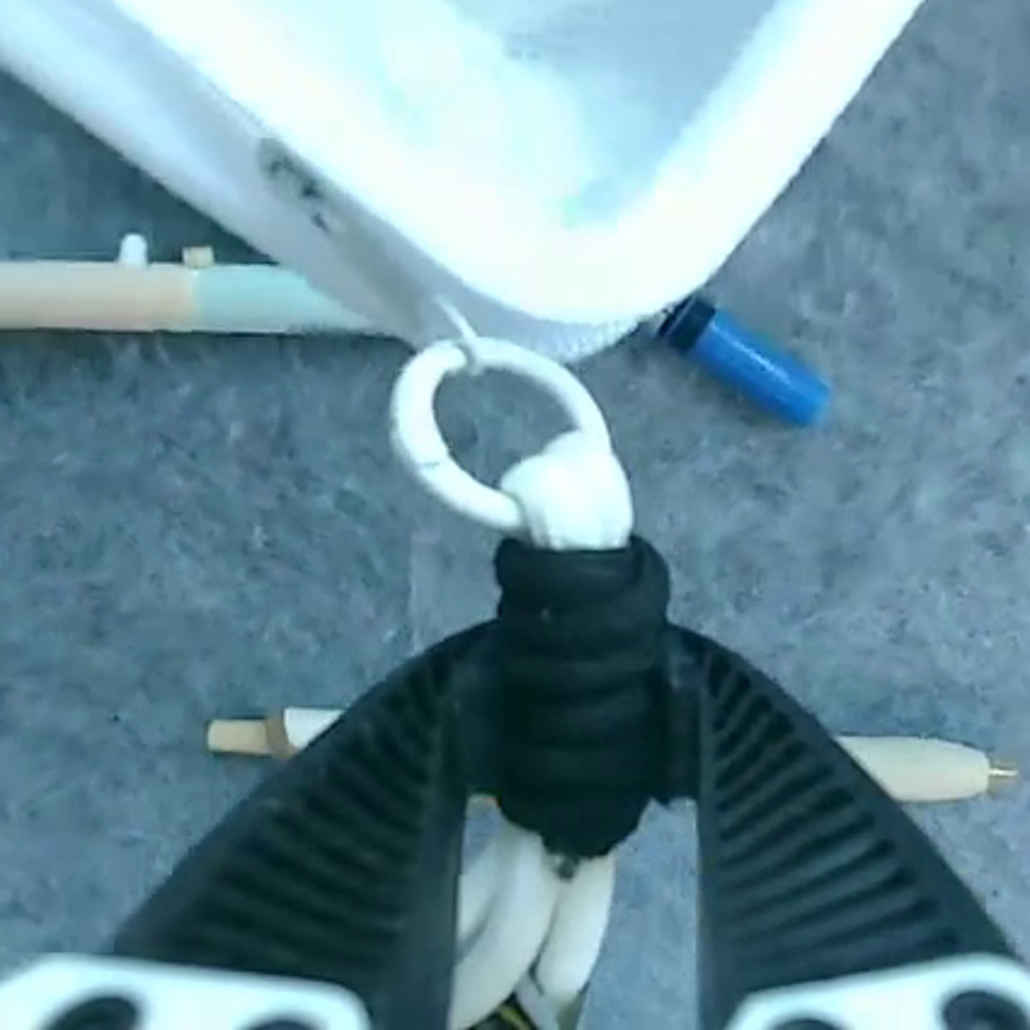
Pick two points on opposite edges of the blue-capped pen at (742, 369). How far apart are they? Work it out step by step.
Real size ≈ 1.1 cm
Opposite edges: (729, 390), (763, 339)
Apparent size = sqrt((763 - 729)^2 + (390 - 339)^2) = 61 px
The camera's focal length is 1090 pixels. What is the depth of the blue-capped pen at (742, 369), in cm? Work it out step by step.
Distance = focal length * real size / apparent size = 1090 * 1.1 / 61 = 19.7 cm
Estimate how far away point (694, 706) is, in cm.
11.1
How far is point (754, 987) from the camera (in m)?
0.080
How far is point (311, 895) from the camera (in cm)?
8.5
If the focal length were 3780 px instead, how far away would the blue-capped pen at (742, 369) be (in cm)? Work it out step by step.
Distance = focal length * real size / apparent size = 3780 * 1.1 / 61 = 68.2 cm
